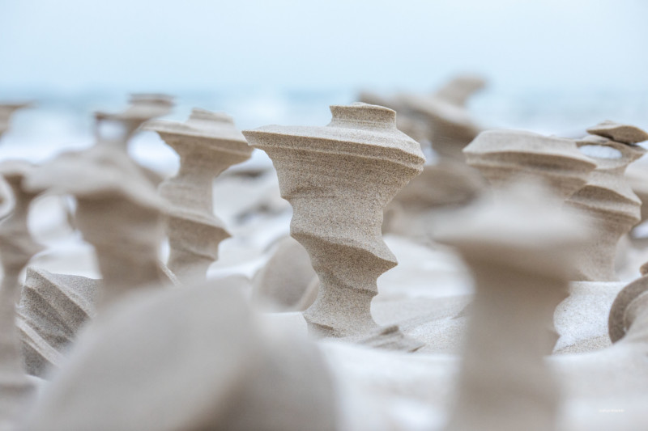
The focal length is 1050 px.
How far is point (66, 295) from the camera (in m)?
0.485
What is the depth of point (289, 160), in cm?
52.6
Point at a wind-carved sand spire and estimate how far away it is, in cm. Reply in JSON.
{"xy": [343, 208], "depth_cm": 52.8}
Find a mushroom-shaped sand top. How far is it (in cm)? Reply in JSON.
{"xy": [347, 135], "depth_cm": 50.7}
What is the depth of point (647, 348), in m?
0.420
